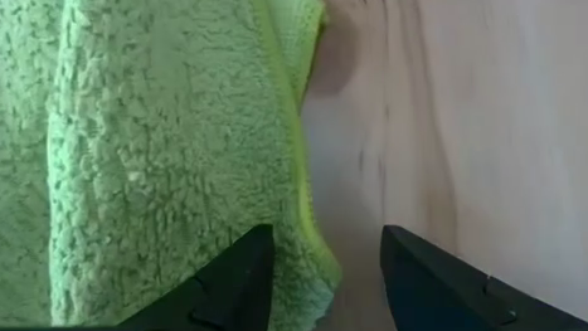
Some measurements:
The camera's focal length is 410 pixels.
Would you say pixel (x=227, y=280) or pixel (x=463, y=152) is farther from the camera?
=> Pixel (x=463, y=152).
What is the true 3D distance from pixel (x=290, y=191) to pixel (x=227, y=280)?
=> 3.8 centimeters.
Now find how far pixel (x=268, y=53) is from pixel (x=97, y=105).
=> 4.6 centimeters.
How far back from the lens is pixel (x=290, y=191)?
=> 10.5 centimeters.
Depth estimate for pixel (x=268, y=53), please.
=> 11.4 centimeters.
